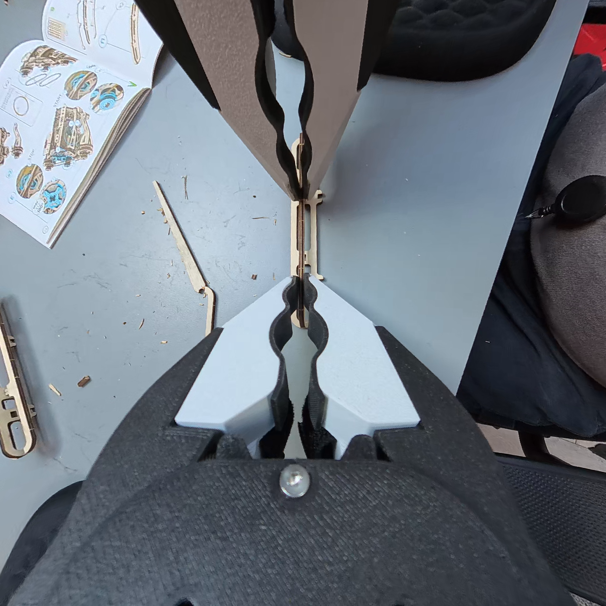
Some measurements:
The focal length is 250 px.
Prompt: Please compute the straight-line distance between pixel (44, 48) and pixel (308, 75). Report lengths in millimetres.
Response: about 290 millimetres

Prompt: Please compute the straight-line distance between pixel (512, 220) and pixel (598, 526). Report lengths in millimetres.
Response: about 251 millimetres

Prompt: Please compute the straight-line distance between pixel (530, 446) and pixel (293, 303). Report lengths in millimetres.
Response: about 488 millimetres

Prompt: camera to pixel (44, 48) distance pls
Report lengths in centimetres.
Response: about 22.5 centimetres

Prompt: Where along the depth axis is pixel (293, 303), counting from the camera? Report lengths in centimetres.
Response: about 12.7 centimetres

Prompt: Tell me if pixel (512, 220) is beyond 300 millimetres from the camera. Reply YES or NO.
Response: NO

